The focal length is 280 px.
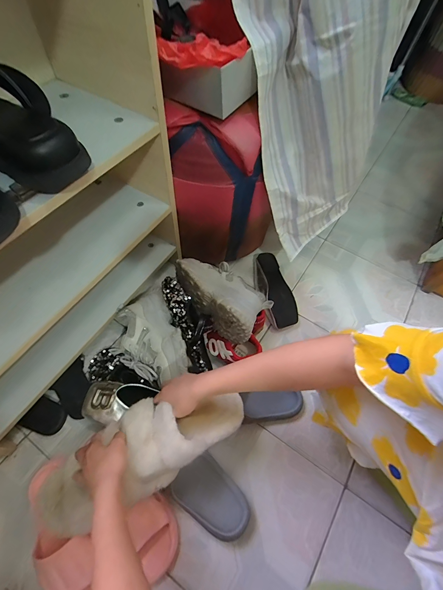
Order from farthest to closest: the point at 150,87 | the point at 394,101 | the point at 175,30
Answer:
the point at 394,101, the point at 175,30, the point at 150,87

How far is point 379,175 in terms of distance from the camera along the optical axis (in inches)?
41.49

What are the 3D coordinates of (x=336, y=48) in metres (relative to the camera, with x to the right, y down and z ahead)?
(0.176, -0.378, 0.426)

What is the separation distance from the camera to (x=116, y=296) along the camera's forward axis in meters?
0.73

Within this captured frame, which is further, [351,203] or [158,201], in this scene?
[351,203]

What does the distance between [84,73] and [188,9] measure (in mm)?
324

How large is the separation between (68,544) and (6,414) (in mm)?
272

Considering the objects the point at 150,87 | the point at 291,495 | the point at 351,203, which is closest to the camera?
the point at 150,87

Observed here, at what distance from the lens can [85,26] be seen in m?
0.41

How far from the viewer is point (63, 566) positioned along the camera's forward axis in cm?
43.6

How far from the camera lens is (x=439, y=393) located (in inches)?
8.95

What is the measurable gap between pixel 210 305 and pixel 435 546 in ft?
1.60

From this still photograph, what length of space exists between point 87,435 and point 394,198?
125.9cm

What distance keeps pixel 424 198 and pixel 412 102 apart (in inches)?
24.28

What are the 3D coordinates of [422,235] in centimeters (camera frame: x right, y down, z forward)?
(67.3, -20.1, 93.0)

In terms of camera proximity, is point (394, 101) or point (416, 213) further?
point (394, 101)

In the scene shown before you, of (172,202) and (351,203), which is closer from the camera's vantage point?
(172,202)

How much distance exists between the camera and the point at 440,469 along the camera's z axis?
0.32 metres

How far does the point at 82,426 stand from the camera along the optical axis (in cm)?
60.9

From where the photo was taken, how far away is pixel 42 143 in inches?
12.99

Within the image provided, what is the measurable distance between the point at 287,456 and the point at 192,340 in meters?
0.32

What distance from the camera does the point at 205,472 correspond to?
533 mm

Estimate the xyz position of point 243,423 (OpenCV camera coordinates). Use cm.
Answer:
(4.9, 28.4, 61.0)
